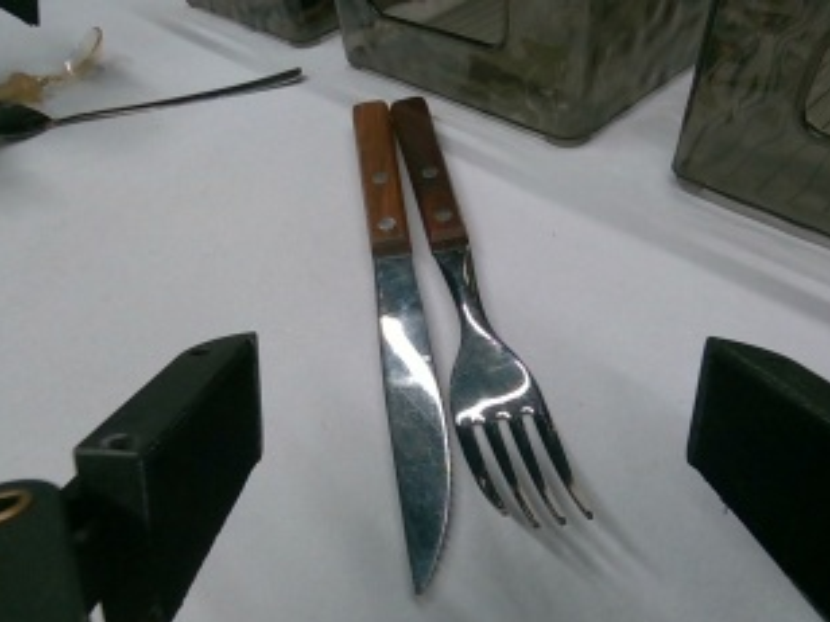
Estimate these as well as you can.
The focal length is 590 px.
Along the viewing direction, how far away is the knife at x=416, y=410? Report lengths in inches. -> 6.0in.
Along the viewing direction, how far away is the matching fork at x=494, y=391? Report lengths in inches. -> 6.1in.
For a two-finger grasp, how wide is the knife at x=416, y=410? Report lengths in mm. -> 13mm.
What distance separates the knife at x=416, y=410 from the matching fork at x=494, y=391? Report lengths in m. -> 0.021m.
